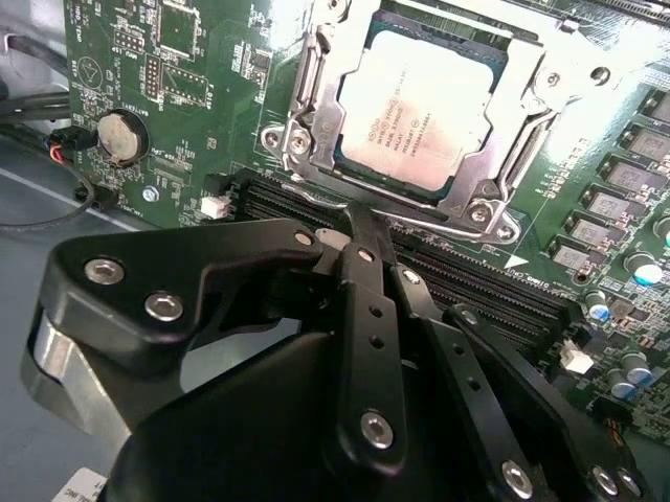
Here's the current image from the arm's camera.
Where in the image can you see the green motherboard? (190, 116)
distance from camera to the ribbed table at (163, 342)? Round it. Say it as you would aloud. no ribbed table in this image
Locate the cpu with one point. (416, 109)
What depth does the camera see the surface at (288, 260) at? Round it. Say it as you would aloud. ten centimetres
